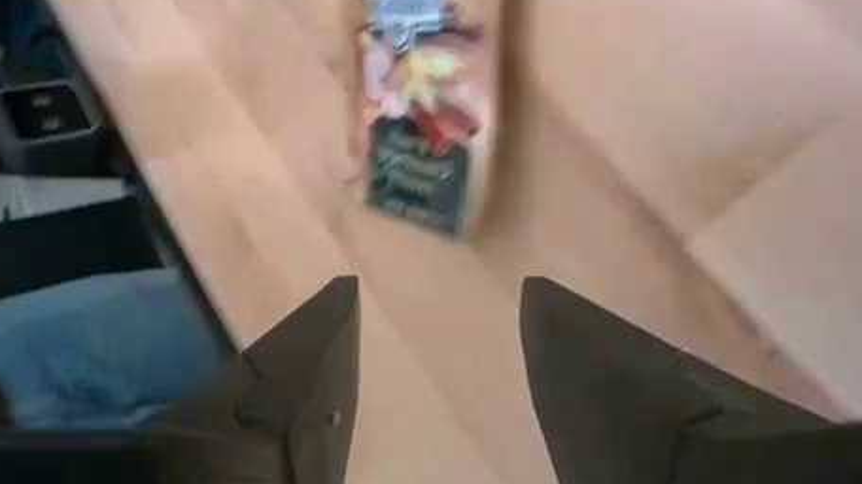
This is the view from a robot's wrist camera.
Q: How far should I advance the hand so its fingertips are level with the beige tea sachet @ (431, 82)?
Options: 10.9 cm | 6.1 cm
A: 6.1 cm
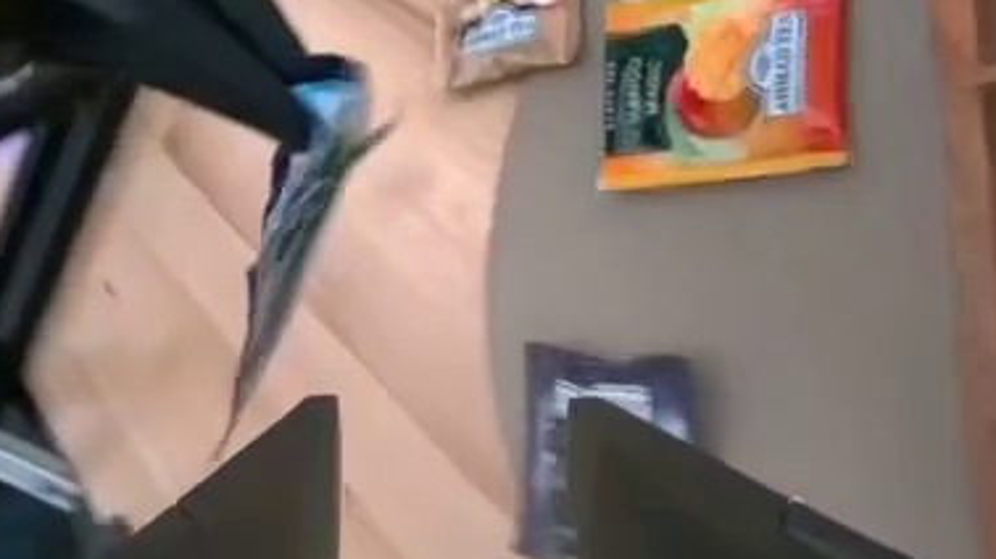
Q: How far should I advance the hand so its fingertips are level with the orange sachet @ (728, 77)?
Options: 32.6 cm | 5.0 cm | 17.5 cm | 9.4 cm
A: 17.5 cm
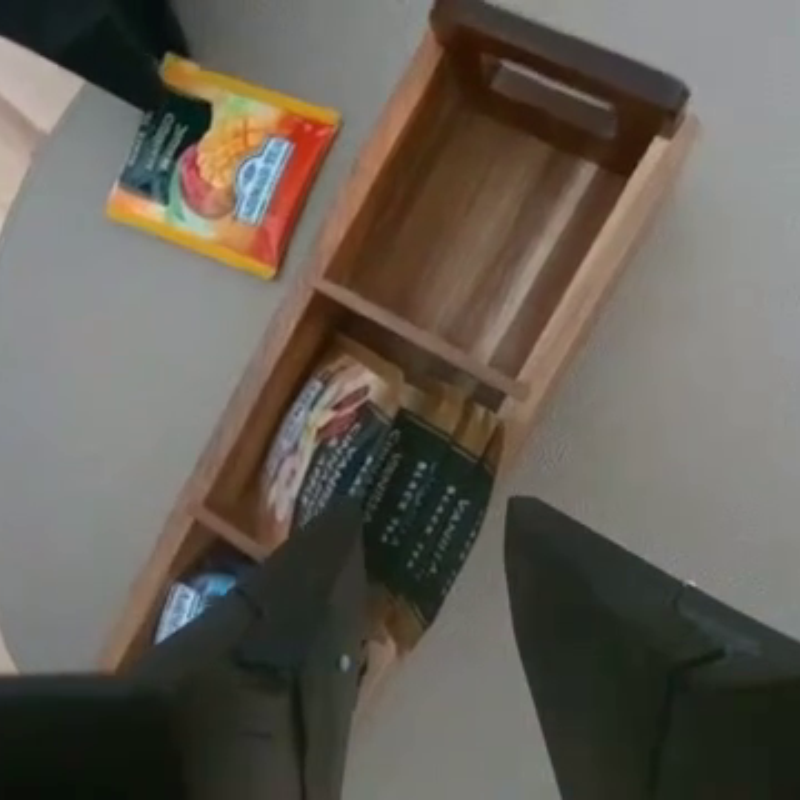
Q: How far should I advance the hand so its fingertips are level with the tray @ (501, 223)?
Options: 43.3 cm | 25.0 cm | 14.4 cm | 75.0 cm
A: 14.4 cm
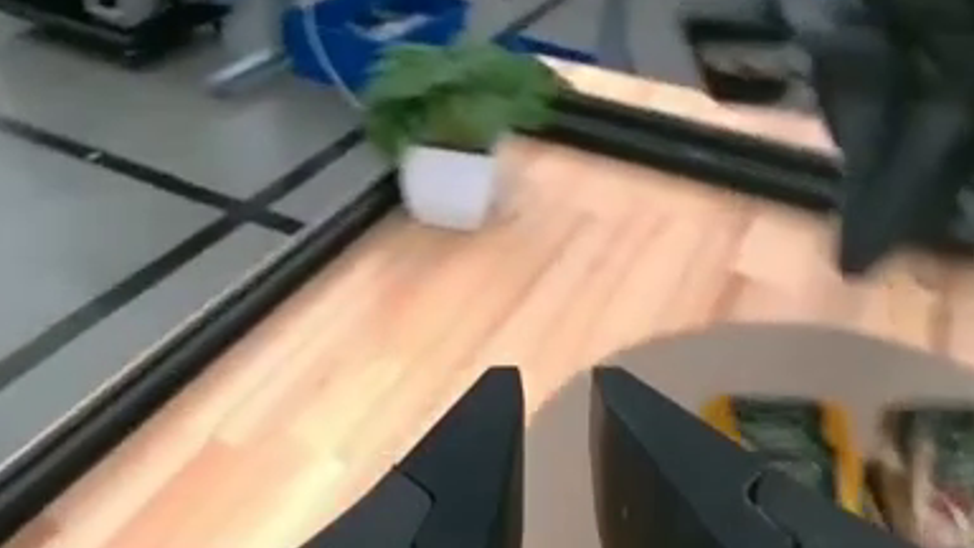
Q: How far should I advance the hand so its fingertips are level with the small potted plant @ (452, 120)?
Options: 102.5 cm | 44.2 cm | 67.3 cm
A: 44.2 cm
